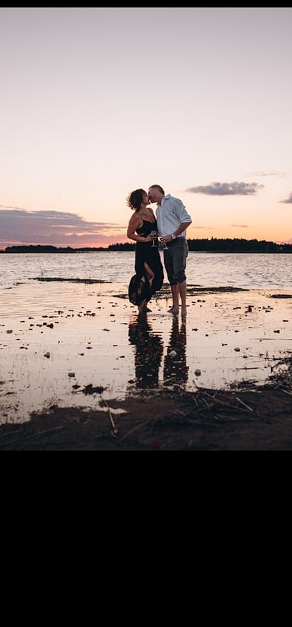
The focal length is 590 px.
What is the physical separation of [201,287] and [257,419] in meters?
12.8

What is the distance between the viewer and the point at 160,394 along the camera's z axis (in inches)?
236

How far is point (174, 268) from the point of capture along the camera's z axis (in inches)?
370

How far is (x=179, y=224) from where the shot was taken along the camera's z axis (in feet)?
29.0

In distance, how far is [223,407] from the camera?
561 cm

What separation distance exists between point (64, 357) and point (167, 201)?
2817 mm

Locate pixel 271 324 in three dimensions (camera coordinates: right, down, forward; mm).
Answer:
(2273, 198, 10782)

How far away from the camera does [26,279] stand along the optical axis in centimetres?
2141

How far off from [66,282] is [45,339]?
10.9 meters

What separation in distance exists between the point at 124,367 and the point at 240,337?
9.17 ft

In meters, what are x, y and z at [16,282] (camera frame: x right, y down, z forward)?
(-4.35, -1.02, 19.83)

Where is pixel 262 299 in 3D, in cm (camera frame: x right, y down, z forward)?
(293, -35, 1489)

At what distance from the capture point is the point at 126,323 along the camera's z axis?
10485mm

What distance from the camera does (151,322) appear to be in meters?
10.6

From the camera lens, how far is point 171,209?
8810mm

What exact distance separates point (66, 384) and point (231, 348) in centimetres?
286

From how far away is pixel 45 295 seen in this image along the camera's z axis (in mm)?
15741
